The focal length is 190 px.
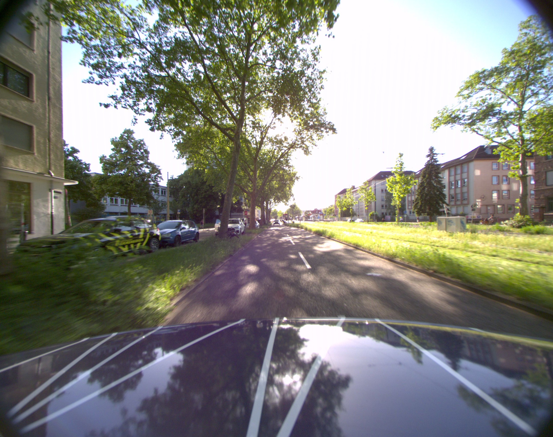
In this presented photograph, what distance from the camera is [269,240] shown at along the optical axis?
15297 mm

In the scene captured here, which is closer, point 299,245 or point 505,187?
point 299,245

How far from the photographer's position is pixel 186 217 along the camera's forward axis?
2689 inches

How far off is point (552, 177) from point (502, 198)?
19.2m

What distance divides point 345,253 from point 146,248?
8478 mm

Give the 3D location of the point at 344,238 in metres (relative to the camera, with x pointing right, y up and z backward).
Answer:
(4.39, -1.14, -12.75)

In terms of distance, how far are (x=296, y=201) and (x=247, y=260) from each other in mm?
43316

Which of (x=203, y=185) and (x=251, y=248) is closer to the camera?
(x=251, y=248)

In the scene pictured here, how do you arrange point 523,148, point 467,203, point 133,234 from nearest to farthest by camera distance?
1. point 133,234
2. point 523,148
3. point 467,203

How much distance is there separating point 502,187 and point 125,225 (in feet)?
221

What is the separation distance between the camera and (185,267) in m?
5.54

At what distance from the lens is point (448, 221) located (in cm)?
1391

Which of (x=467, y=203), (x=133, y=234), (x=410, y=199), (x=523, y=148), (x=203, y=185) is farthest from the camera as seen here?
(x=410, y=199)

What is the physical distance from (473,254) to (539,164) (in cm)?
3978

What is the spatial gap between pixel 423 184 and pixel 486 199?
42.1ft

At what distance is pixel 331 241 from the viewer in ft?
44.0

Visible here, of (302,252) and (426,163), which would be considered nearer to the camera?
(302,252)

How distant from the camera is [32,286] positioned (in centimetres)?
248

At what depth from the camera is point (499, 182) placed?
43.6m

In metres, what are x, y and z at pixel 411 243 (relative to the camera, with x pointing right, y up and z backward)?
(7.65, -1.27, -11.07)

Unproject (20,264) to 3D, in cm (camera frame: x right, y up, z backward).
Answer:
(-281, -48, -213)

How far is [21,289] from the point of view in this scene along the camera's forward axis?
229 centimetres

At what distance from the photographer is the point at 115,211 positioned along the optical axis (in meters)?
44.7
